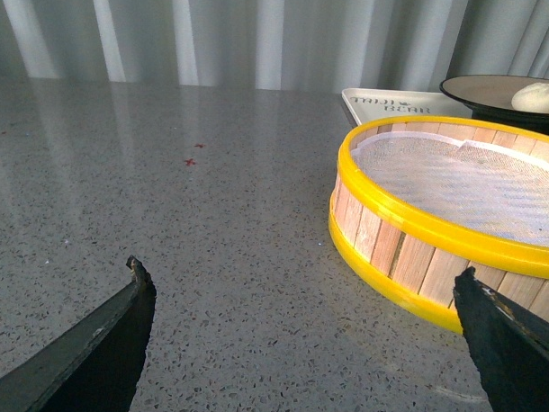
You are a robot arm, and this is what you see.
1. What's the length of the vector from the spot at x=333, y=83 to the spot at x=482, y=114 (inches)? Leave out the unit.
13.4
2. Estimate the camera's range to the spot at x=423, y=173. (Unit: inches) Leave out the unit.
13.3
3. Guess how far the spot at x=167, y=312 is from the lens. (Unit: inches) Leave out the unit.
8.5
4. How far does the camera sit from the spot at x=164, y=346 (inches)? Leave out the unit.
7.7
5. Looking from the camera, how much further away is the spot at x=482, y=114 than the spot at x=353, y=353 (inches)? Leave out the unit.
9.0
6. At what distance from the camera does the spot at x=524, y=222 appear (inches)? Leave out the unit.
10.8
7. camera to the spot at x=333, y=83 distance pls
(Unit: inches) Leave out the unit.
28.1
